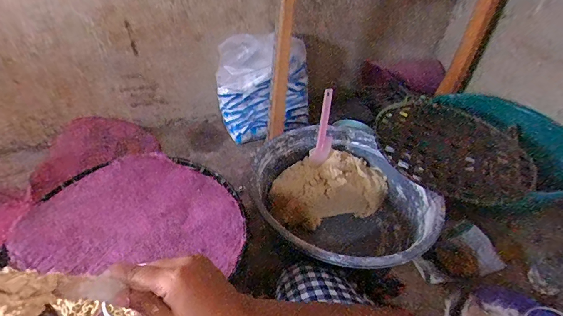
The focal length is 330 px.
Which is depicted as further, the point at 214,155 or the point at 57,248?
the point at 214,155

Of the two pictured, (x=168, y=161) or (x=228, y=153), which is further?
(x=228, y=153)

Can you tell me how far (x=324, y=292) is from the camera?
0.521 meters

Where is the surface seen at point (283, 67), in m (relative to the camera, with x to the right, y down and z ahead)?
(0.004, -0.239, 0.862)

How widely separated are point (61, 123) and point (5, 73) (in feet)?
0.595

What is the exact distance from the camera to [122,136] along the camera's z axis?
102.2 centimetres

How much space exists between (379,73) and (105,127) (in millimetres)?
901

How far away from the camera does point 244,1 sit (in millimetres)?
931

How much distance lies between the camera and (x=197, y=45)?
38.27 inches

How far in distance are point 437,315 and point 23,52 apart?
1148 millimetres

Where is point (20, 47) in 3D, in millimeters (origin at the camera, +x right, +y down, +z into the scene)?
(-650, -277, 808)

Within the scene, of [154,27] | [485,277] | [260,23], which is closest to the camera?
[485,277]

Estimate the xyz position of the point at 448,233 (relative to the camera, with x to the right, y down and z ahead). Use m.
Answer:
(0.418, 0.189, 0.824)

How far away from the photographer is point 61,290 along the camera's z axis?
0.258m

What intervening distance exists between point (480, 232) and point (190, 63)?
3.020ft

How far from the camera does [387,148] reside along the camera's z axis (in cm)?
83.4

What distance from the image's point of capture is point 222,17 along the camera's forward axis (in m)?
0.944

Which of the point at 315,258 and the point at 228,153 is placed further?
the point at 228,153

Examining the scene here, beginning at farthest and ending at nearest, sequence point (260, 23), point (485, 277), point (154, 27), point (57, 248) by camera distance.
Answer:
point (260, 23) > point (154, 27) > point (485, 277) > point (57, 248)

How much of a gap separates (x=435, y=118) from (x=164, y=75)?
79.7cm

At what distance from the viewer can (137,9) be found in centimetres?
85.0

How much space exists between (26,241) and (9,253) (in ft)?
0.079

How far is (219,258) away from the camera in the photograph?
0.494 meters
